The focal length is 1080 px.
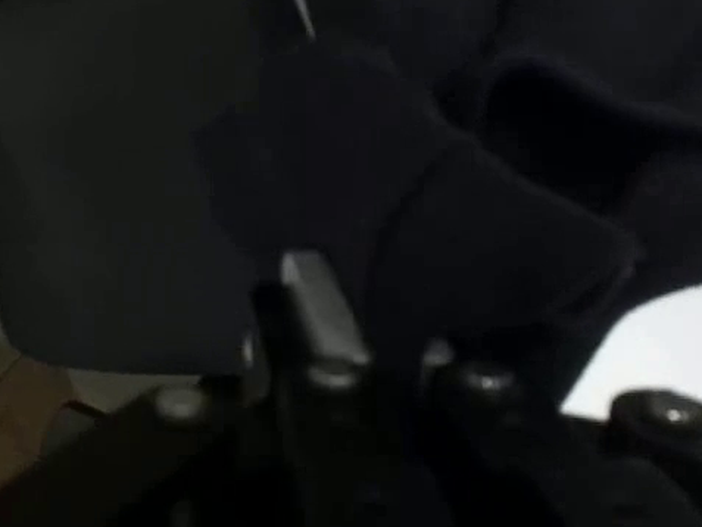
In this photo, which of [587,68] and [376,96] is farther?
[587,68]

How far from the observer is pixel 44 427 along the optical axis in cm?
150.9

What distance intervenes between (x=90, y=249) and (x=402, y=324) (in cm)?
99.8

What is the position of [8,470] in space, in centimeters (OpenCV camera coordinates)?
(-45.3, 27.7, 139.4)

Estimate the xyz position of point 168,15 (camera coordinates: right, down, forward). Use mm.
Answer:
(-171, -235, 999)

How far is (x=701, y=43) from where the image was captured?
22.4 centimetres

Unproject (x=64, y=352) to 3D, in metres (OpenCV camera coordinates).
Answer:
(-0.317, 0.100, 1.169)

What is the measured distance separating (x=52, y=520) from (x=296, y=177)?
90 millimetres

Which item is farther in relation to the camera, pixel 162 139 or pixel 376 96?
pixel 162 139

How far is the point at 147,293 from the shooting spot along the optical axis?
1.107 meters

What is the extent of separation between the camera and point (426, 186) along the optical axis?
17.2cm

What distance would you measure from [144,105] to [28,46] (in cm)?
14.2

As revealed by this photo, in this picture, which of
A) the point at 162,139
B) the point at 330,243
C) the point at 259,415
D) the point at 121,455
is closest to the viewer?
the point at 121,455

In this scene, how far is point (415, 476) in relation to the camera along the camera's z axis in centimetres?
10.7

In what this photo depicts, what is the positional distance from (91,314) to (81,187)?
0.143 m

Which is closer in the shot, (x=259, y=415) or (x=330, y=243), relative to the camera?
(x=259, y=415)

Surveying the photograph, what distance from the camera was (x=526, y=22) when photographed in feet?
0.725

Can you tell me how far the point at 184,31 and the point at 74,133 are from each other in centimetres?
16.7

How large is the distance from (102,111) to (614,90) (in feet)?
2.936

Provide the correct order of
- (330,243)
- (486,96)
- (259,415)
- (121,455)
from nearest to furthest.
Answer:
(121,455) < (259,415) < (330,243) < (486,96)

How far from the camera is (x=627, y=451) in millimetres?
130

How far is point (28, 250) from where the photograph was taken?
3.724ft

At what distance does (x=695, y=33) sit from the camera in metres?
0.225
